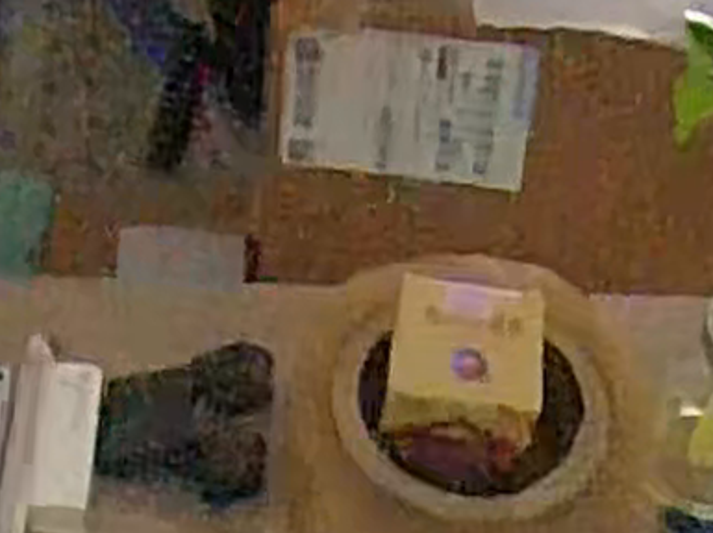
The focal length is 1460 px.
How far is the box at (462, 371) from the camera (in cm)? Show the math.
Edges: (503, 287), (478, 463)
Actual size ≈ 5.8 cm
Size in pixels = sqrt((503 - 478)^2 + (463 - 287)^2) = 178 px
Distance from the camera = focal length * actual size / size in pixels = 1460 * 5.8 / 178 = 47.6 cm
